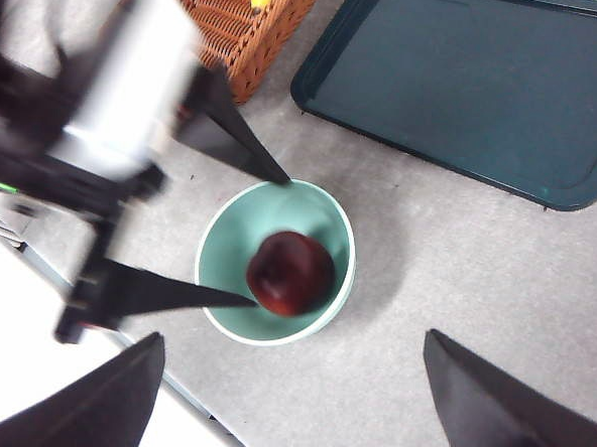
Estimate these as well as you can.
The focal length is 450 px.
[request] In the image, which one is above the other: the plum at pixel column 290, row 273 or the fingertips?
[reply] the plum at pixel column 290, row 273
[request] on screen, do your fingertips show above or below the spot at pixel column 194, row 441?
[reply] above
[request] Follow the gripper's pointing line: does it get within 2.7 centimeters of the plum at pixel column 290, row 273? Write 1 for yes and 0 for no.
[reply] 0
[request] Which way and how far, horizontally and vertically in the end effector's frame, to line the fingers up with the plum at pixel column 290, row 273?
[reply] left 0.3 centimeters; down 5.8 centimeters
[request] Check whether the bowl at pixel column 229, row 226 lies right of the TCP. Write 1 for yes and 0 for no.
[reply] 0
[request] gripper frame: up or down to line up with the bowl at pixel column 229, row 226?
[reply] down
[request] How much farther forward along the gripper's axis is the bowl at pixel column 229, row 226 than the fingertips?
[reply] approx. 22.5 centimeters
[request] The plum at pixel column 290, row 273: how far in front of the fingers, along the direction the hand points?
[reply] approx. 16.5 centimeters
